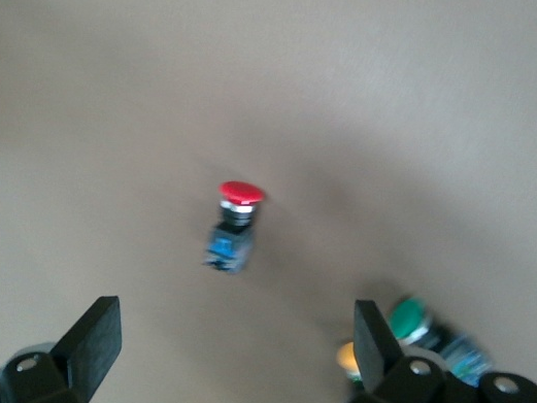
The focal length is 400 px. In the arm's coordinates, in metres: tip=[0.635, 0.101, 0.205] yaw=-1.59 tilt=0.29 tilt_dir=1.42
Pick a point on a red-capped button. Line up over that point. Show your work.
Red-capped button: at (240, 193)
Spot straight below the gripper: (317, 212)
Offset right in the image ≈ -0.063 m
Offset up in the image ≈ 0.021 m
Image right, in the arm's axes = (cos(yaw), sin(yaw)) = (cos(-1.59), sin(-1.59)) = (-0.019, -1.000)
Image up, in the arm's axes = (-sin(yaw), cos(yaw)) = (1.000, -0.019)
Move = offset right * image right + offset up * image up = -0.063 * (-0.019, -1.000) + 0.021 * (1.000, -0.019) = (0.022, 0.063) m
Target = tip + move = (0.635, 0.101) + (0.022, 0.063) = (0.657, 0.164) m
Distance to move = sqrt(0.022^2 + 0.063^2) = 0.067 m
Already lined up (within 0.02 m)? 0.067 >= 0.02, so no
